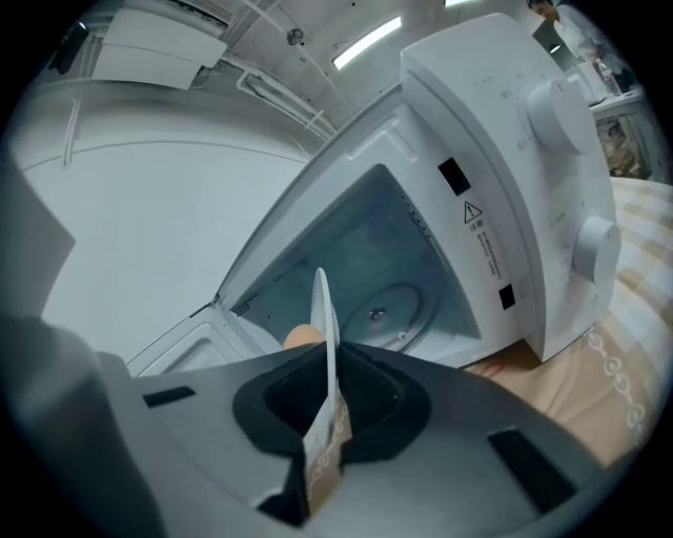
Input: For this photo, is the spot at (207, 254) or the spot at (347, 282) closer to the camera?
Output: Between the spot at (347, 282) and the spot at (207, 254), the nearer to the camera turns out to be the spot at (347, 282).
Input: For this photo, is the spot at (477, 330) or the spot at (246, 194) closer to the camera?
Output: Between the spot at (246, 194) and the spot at (477, 330), the nearer to the camera turns out to be the spot at (477, 330).
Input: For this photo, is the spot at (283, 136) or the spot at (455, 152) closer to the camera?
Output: Between the spot at (455, 152) and the spot at (283, 136), the nearer to the camera turns out to be the spot at (455, 152).
